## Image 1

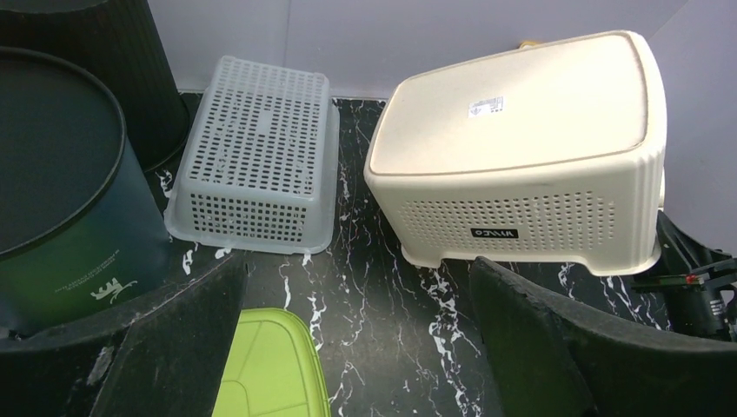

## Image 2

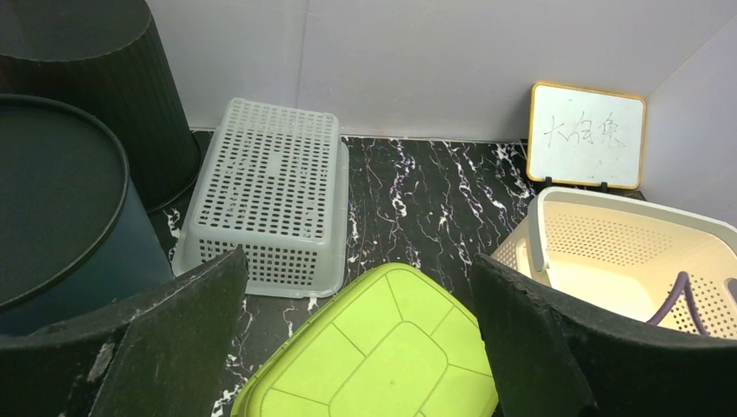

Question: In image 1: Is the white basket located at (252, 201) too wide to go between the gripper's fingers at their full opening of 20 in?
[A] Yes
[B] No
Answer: B

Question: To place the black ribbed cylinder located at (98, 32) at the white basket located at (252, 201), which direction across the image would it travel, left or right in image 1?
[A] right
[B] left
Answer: A

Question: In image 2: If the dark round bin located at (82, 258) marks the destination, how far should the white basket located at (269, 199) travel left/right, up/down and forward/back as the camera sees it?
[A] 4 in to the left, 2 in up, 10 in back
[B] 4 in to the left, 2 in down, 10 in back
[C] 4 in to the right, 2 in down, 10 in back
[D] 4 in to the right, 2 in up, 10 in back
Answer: B

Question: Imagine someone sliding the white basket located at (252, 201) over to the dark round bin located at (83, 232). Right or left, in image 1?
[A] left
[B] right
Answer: A

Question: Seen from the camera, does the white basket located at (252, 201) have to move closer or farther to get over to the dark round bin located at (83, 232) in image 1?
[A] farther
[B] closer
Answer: B

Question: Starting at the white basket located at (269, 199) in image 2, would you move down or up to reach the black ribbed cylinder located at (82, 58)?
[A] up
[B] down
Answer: A

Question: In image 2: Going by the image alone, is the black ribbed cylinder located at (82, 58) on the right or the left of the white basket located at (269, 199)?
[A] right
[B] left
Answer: B

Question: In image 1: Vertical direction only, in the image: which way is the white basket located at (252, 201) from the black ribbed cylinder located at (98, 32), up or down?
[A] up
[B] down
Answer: B

